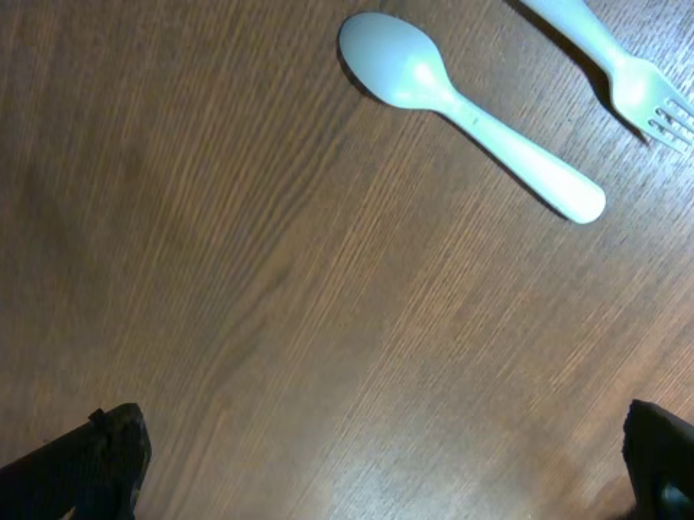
### Which way, leftward or rightward in the camera's view, must the fork seen at [649, 103] be slid to knock into the white spoon seen at [393, 57]?
leftward

### Suppose the robot wants the fork seen at [649, 103] dead centre in its view. Should it rotate the camera right or left?
right

